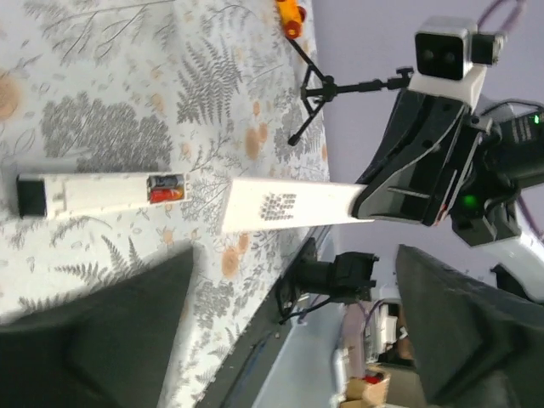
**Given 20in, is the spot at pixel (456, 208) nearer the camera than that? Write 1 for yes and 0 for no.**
1

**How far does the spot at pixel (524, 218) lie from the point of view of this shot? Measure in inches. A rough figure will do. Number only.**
16

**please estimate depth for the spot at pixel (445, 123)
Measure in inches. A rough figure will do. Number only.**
10

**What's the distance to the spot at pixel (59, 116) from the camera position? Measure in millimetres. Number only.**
271

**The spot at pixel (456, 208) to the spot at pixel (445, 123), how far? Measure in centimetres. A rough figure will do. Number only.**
14

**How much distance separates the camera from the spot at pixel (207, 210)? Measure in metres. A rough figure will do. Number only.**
0.44

